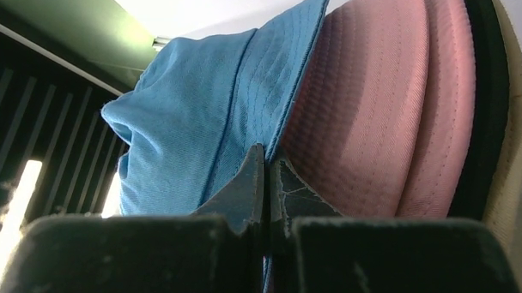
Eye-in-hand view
If a crop box centered on the blue hat at pixel (x=214, y=96) were slid until it was centered on the pink hat at pixel (x=351, y=134), would it slide left or right?
Answer: right
Is pulling the blue hat at pixel (x=214, y=96) to the right in the photo a way to move it away from the pink hat at pixel (x=351, y=134)?
Answer: no
